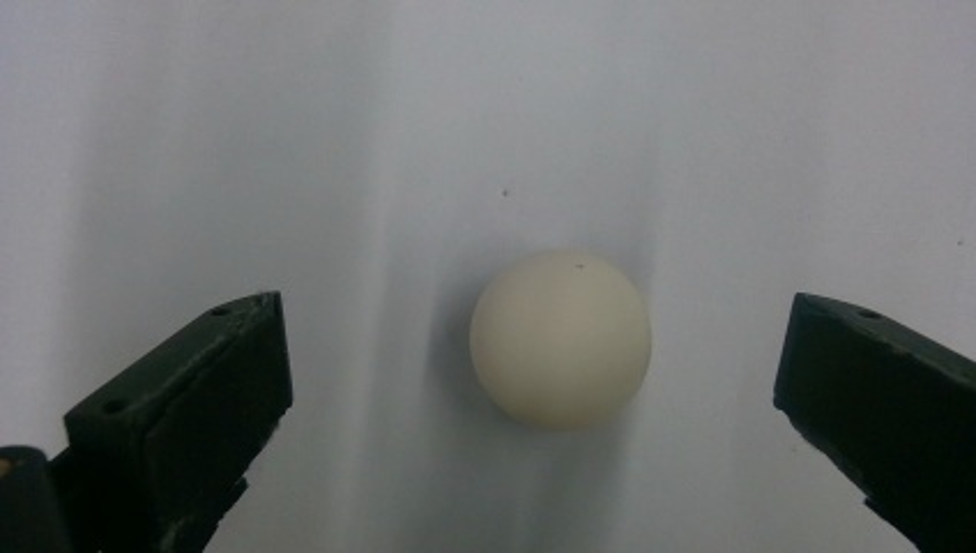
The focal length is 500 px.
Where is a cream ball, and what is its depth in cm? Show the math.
Position in the image: (560, 339)
Edges: (470, 341), (650, 341)
Apparent span = 650 − 470 = 180 px
Real span ≈ 3.9 cm
Depth = focal length × real span ÷ apparent span = 500 × 3.9 ÷ 180 = 10.8 cm
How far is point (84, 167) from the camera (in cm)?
13.8
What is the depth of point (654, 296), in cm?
13.8
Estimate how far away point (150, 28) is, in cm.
13.8
